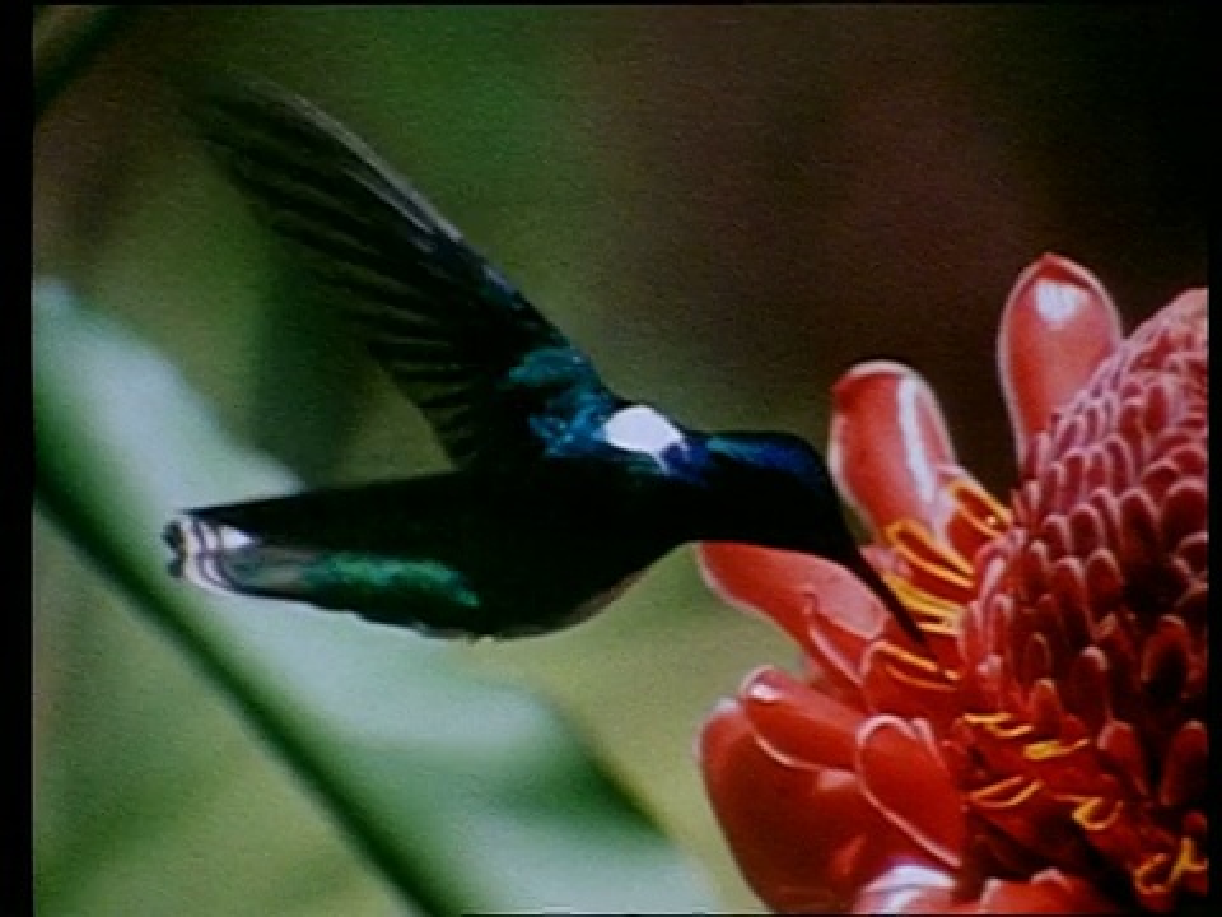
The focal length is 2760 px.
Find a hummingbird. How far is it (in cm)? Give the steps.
Position in the image: (484, 408)
Edges: (187, 110), (920, 645)
Span in the image = sqrt((920 - 187)**2 + (645 - 110)**2) = 907 px
True span ~ 13.3 cm
Depth = focal length * true span / span in the image = 2760 * 13.3 / 907 = 40.5 cm
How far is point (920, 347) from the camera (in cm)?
40.3
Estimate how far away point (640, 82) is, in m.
0.404
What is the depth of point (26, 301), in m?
0.413
